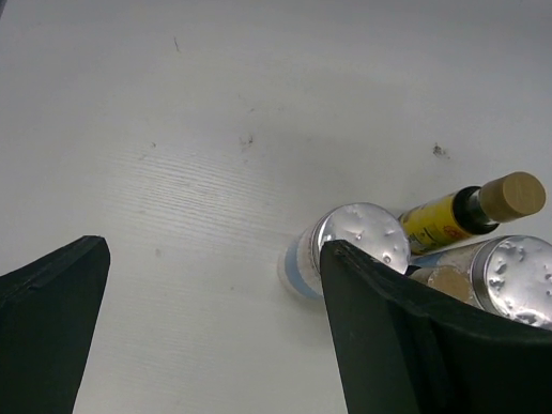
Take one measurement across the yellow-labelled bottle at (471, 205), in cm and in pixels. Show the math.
Actual span ~ 3.3 cm
Edge pixels: (465, 189), (483, 233)
Span in the image = sqrt((483 - 465)**2 + (233 - 189)**2) = 48 px
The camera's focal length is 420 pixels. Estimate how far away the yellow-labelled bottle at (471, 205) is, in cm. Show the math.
Depth = focal length * actual span / span in the image = 420 * 3.3 / 48 = 28.9 cm
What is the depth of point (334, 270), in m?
0.14
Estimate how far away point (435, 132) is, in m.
0.43
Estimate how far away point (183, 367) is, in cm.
35.9
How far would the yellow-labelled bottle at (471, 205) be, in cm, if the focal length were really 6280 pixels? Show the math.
Depth = focal length * actual span / span in the image = 6280 * 3.3 / 48 = 431.8 cm
